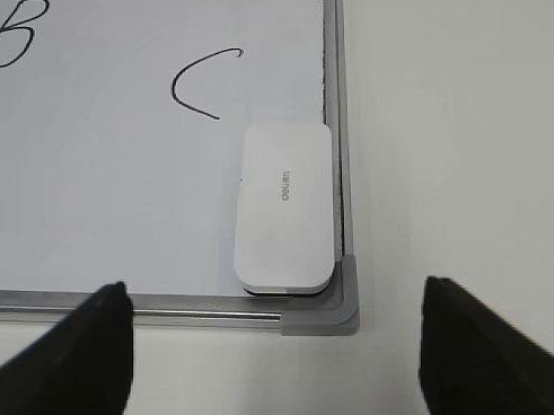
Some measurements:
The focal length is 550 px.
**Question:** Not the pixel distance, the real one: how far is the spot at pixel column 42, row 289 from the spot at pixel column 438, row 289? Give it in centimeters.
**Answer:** ~30.4 centimetres

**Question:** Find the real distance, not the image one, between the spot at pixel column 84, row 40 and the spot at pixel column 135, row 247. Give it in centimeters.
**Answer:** roughly 22.4 centimetres

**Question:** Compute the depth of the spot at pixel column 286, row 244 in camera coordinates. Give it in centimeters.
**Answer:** Somewhere near 33.6 centimetres.

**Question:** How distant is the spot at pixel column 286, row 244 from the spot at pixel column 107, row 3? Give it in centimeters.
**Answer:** Looks like 31.9 centimetres.

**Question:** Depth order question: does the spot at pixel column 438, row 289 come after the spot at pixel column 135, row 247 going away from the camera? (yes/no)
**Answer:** no

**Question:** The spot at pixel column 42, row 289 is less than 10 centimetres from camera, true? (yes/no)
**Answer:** no

